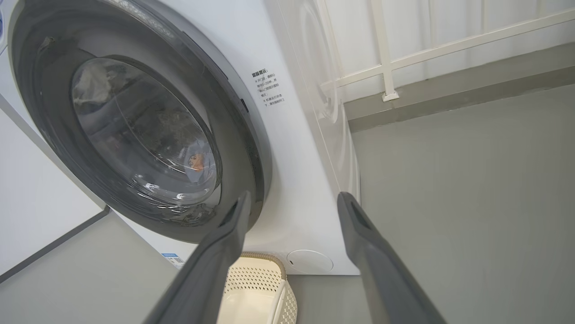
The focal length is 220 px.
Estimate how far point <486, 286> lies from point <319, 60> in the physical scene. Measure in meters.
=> ~0.499 meters
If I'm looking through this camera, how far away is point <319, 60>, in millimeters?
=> ~412 millimeters
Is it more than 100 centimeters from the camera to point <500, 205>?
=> No
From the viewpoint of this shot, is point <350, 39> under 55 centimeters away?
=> No
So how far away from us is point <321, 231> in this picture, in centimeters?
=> ~40.0 centimeters
